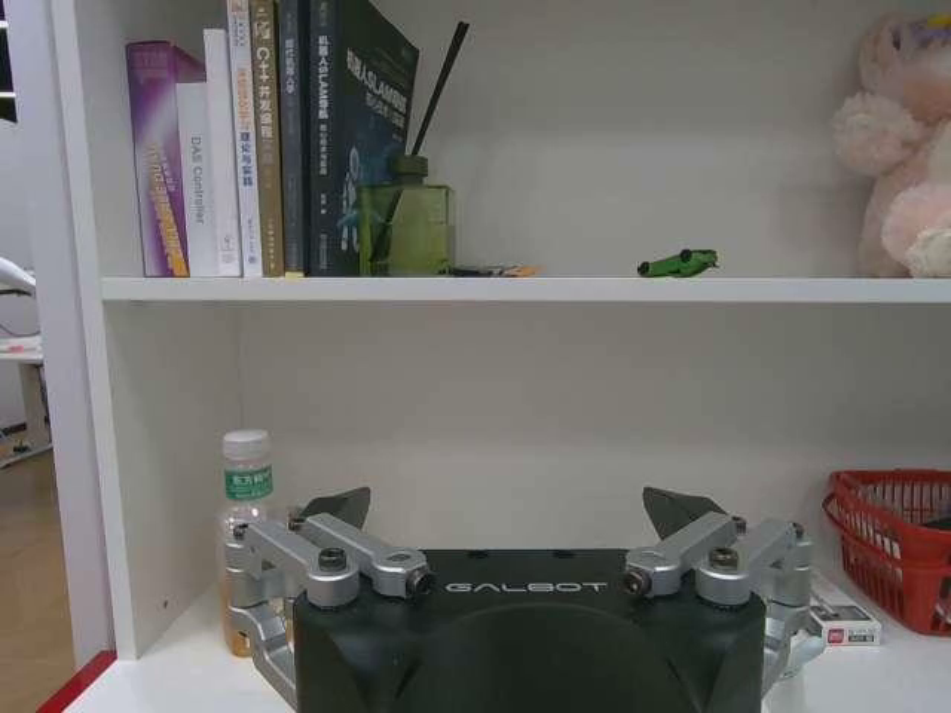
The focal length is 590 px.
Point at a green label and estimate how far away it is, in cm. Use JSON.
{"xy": [242, 483], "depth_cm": 52.9}
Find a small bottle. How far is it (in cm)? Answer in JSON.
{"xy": [407, 216], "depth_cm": 57.5}
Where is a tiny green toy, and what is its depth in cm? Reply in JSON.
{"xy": [688, 263], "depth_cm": 58.1}
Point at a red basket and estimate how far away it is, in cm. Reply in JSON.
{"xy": [896, 557], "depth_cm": 57.4}
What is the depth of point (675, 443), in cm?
72.4
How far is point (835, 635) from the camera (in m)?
0.554
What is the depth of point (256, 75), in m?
0.502
